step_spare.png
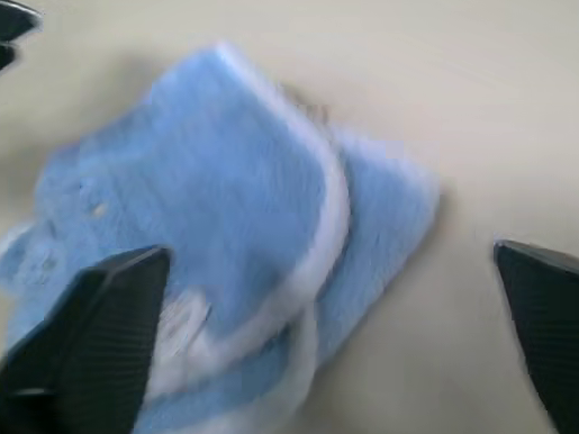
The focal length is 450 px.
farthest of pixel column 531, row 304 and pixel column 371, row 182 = pixel column 371, row 182
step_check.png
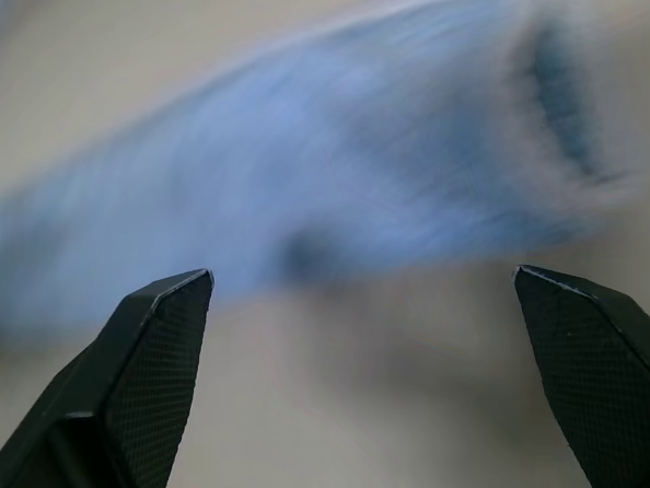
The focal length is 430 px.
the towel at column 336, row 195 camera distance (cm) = 14
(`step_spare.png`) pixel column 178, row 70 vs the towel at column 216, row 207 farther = pixel column 178, row 70
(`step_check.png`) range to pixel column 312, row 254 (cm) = 14
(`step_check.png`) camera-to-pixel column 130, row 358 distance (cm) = 6
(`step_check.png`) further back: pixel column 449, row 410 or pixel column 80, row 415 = pixel column 449, row 410
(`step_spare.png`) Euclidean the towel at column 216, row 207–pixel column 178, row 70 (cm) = 9
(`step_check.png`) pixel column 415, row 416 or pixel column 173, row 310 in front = pixel column 173, row 310
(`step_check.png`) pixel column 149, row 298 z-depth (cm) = 7
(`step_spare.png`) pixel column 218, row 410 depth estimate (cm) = 12
